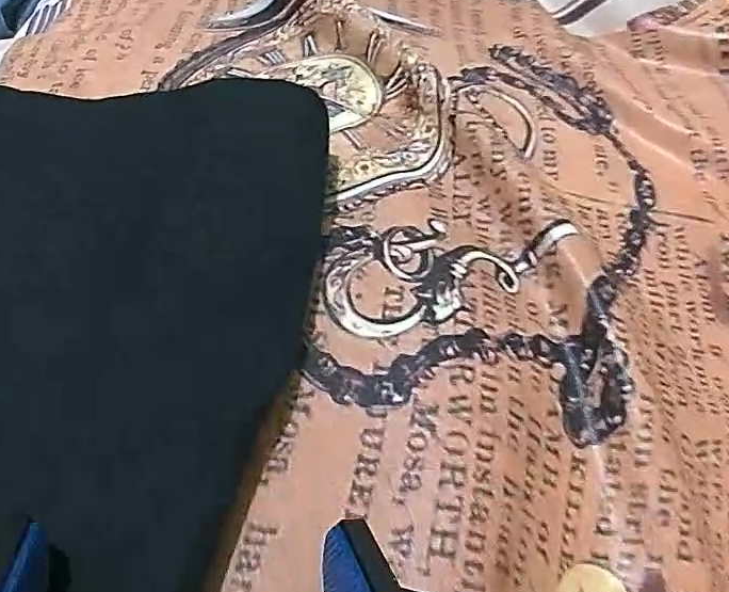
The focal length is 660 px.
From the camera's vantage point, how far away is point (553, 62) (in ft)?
1.001

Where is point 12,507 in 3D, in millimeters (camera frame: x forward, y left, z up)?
(116, 71, -43)

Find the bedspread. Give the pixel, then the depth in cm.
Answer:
(628, 417), 17.7 cm

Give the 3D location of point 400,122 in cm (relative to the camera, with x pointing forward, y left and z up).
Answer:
(25.0, -1.6, 6.6)

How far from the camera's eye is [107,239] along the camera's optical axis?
0.171 meters

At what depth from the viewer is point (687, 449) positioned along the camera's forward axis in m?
0.185

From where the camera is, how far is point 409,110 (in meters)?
0.249

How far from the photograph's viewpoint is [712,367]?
0.701ft

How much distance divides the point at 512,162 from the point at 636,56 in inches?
6.60

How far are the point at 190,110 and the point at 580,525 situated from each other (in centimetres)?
17.3

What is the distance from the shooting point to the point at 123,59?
0.925 ft

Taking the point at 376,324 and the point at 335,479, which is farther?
the point at 376,324

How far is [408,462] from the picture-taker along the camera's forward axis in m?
0.151

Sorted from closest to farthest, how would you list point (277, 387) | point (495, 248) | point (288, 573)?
point (288, 573)
point (277, 387)
point (495, 248)

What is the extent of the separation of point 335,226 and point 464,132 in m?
0.063

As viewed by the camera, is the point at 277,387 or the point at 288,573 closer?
the point at 288,573

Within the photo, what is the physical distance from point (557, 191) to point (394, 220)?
0.250 feet

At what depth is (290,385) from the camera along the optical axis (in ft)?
0.532
